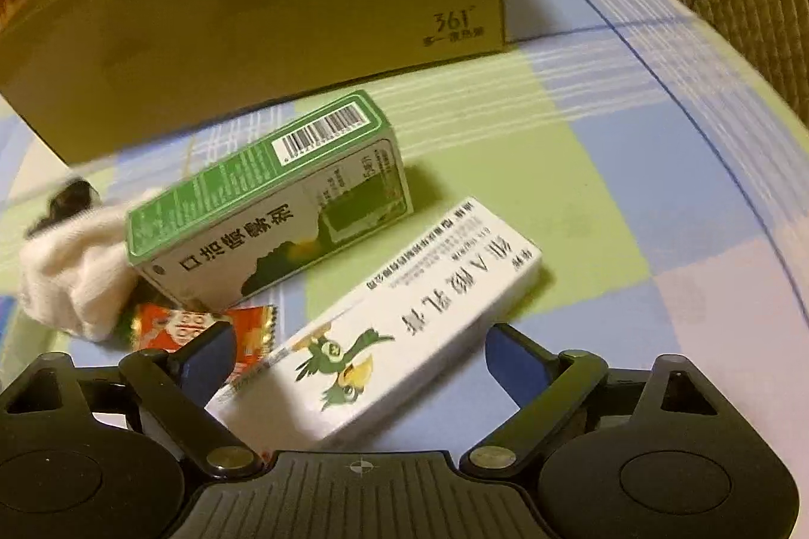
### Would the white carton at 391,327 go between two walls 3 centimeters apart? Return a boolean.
False

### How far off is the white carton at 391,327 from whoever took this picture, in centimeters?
Somewhere near 14.9 centimeters.

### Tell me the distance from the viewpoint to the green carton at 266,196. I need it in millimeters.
164 millimeters from the camera.

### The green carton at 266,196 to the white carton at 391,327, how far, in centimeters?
That's roughly 6.6 centimeters.

